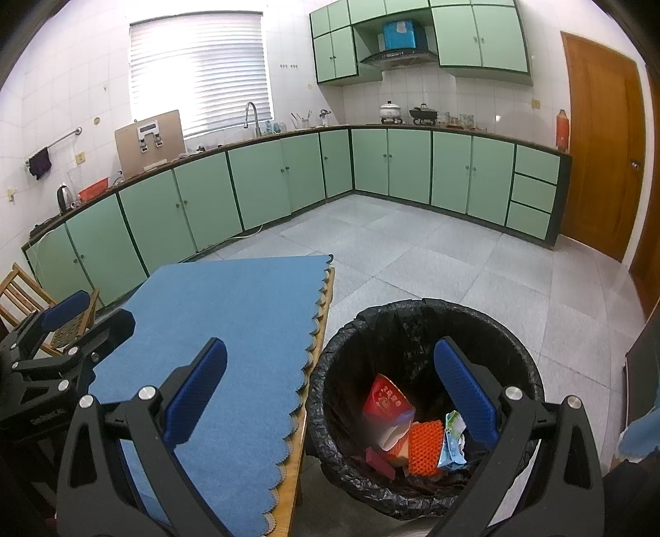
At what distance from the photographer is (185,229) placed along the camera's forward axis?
159.2 cm

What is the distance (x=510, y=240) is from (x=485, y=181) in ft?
1.610

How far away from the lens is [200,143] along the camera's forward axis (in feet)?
5.920

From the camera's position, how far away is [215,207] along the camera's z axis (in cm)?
170.8

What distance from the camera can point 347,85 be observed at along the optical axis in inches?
98.25

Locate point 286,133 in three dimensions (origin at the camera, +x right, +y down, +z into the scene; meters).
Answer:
(-0.386, -1.146, 1.879)

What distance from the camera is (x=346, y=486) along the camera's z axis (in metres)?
0.202

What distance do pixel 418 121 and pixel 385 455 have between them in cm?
249.3

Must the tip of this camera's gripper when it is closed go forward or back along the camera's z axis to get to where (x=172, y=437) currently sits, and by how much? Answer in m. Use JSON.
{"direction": "back", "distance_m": 0.075}

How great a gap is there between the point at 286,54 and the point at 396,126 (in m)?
1.475

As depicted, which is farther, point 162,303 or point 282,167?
point 282,167

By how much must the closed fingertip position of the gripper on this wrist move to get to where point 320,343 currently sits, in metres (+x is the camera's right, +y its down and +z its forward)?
(-0.022, 0.085, 0.283)

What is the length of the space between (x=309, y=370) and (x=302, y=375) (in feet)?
0.065

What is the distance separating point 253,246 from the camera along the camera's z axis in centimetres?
185.9

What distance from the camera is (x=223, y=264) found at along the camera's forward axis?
63.5cm

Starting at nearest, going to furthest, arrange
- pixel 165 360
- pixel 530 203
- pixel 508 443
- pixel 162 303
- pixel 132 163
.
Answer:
pixel 508 443 → pixel 165 360 → pixel 162 303 → pixel 132 163 → pixel 530 203

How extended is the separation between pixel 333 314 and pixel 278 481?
38.08 inches

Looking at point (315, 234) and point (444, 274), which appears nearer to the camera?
point (444, 274)

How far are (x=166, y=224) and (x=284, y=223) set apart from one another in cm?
102.1

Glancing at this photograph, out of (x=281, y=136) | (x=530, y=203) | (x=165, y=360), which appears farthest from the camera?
(x=281, y=136)

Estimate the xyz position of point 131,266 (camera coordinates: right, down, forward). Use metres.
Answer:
(-1.401, -0.027, 1.352)

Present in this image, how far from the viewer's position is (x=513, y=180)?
143.2cm

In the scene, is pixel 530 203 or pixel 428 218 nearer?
pixel 530 203

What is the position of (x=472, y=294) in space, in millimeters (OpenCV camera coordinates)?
(730, 124, 1174)

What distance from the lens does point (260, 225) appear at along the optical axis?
207.0 centimetres

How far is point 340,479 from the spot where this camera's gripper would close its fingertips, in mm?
204

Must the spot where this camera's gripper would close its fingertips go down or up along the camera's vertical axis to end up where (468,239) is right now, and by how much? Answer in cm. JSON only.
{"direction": "up", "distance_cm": 25.8}
